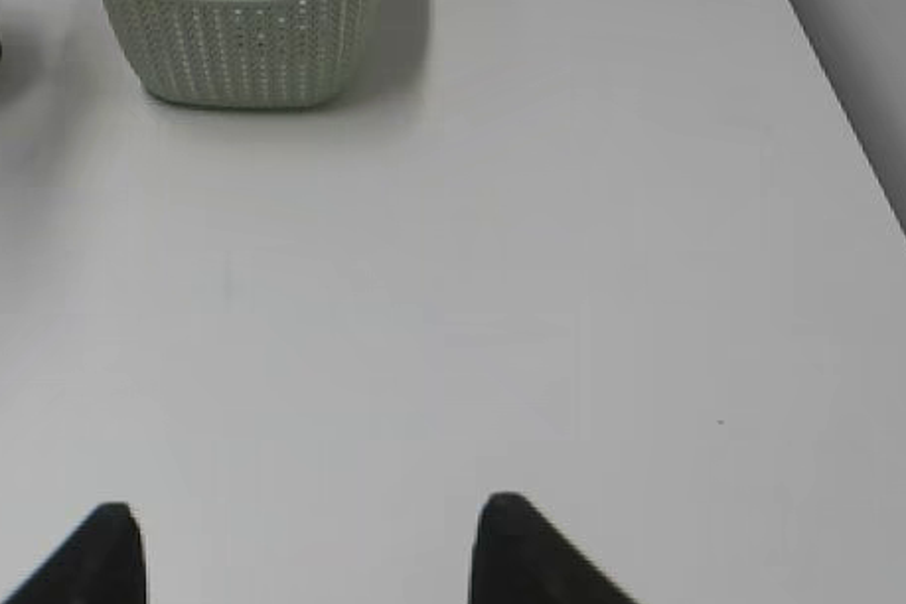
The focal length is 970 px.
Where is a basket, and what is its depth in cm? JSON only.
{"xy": [202, 44], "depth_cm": 48.6}
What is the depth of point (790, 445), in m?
0.387
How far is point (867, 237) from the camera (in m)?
0.455
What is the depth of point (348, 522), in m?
0.372
